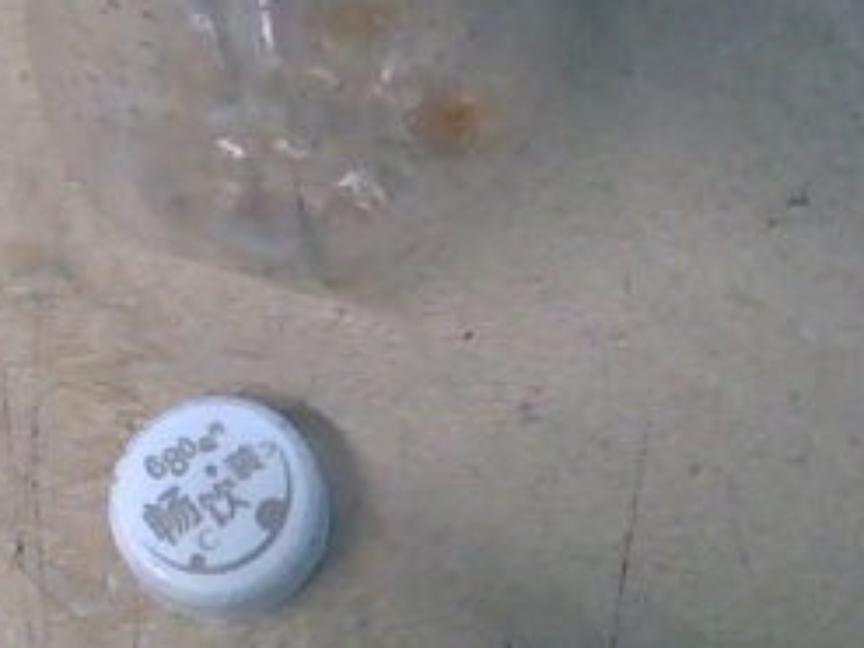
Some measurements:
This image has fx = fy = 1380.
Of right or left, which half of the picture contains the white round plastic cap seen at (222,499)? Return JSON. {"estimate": "left"}
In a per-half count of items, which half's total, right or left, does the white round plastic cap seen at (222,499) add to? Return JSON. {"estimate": "left"}
